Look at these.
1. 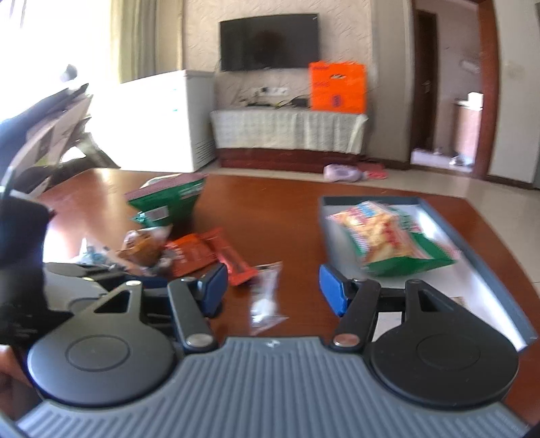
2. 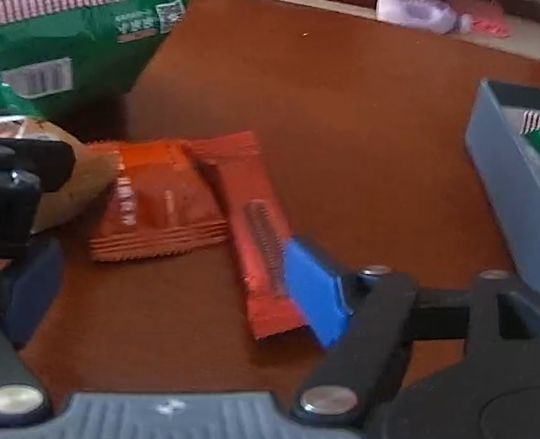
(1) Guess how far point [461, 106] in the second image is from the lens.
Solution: around 35 cm
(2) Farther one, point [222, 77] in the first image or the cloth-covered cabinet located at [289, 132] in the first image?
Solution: point [222, 77] in the first image
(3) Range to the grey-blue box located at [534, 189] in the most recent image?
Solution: around 22 cm
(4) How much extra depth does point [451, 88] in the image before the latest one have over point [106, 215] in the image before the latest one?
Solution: around 220 cm
